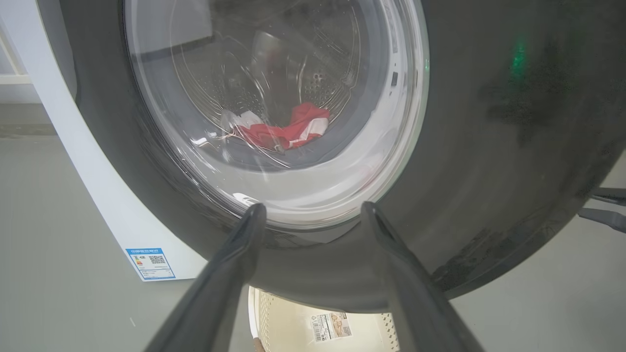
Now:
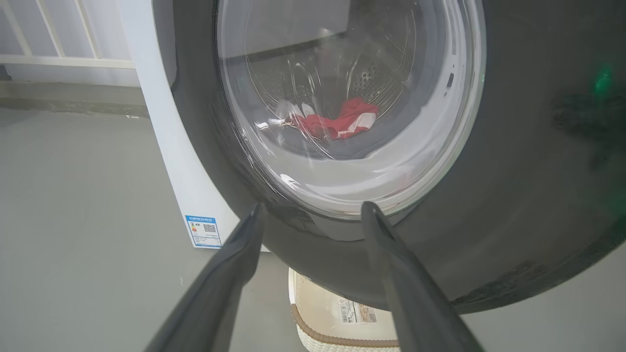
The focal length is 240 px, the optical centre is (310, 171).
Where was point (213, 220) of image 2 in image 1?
[160, 250]
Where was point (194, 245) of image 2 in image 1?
[143, 279]
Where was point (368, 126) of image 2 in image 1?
[321, 132]
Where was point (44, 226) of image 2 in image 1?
out of view
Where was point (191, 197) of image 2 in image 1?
[128, 227]
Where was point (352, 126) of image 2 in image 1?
[304, 134]
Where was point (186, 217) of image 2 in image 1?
[126, 250]
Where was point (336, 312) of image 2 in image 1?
[310, 329]
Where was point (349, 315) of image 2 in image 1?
[323, 332]
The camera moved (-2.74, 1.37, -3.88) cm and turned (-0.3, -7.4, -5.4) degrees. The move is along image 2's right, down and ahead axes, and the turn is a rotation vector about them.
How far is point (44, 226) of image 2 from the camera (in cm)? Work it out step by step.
In image 1: out of view, so can't triangulate
Depth by eye: about 60.4 cm
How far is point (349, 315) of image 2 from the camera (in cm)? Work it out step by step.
In image 1: (323, 332)
Lens distortion: small
Corrected for the turn = (323, 332) rotated by (0.3, 7.4, 5.4) degrees = (339, 334)
Parallax in y = 334 - 315 = 19 px
Pixels from centre = 334 - 171 = 163 px
Depth = (focal length * move down - pixels from centre * move ahead) / parallax = (240 * 1.37 - 163 * (-3.88)) / 19 = (328.8 - (-632.44)) / 19 = 961.24 / 19 = 50.6 cm
